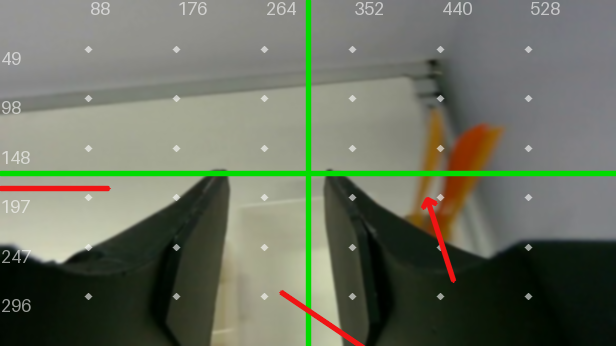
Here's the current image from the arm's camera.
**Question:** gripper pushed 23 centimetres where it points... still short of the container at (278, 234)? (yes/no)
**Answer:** no

